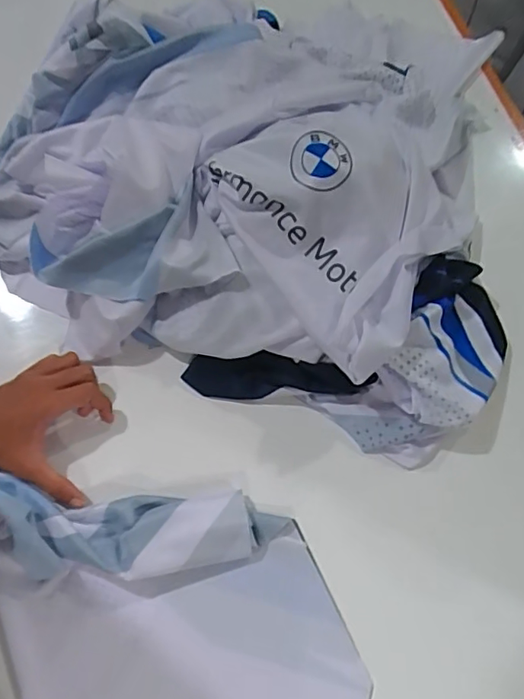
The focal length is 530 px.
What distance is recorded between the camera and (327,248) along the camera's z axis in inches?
19.59

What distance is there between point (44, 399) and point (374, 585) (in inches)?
13.74

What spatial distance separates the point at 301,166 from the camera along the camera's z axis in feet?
1.579

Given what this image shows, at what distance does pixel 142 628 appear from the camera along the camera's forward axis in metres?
0.460

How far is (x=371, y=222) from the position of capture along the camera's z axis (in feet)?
1.603

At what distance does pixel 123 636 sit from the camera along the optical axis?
18.05 inches

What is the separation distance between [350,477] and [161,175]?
0.347 m

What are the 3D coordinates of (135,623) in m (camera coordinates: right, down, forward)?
(-0.113, 0.245, 0.462)

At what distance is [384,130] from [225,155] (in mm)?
162

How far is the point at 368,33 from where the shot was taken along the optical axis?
64.2 cm

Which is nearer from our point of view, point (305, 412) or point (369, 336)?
point (369, 336)

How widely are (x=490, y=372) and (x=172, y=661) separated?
0.394 metres

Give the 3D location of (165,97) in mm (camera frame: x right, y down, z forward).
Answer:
(-108, -281, 599)

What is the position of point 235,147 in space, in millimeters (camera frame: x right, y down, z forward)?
(-26, -193, 515)

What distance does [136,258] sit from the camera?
0.526 metres

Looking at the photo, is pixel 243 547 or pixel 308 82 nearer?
pixel 243 547

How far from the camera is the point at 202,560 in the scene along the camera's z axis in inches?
18.32

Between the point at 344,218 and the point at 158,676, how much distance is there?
43.6 cm

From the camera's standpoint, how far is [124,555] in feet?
1.503

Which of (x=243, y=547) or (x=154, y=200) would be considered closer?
(x=243, y=547)

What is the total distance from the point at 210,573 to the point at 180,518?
2.32 inches
